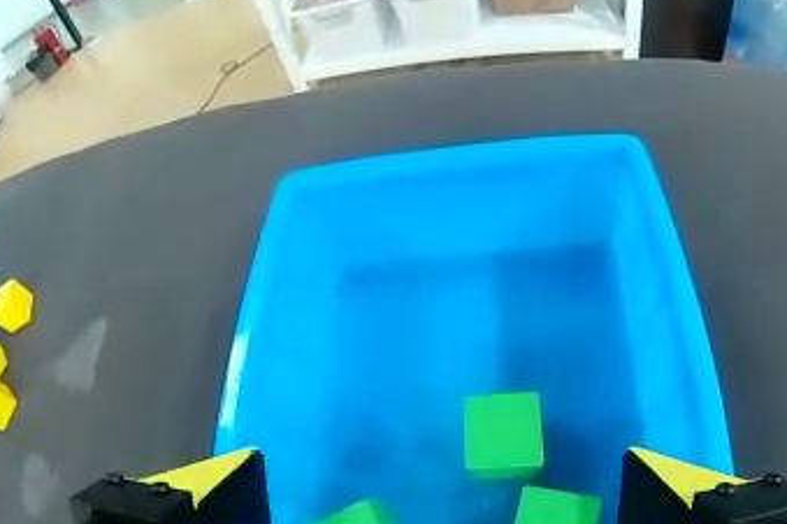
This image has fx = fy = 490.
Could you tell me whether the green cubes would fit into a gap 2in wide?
yep
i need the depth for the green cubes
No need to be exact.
approx. 7in
